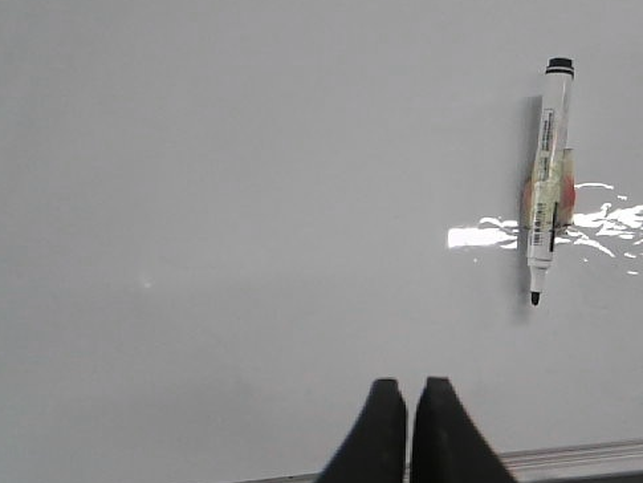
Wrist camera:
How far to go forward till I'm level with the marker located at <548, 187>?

~247 mm

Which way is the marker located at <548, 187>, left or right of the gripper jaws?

Right

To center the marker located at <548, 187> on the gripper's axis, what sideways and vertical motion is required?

Right: 79 mm and down: 27 mm

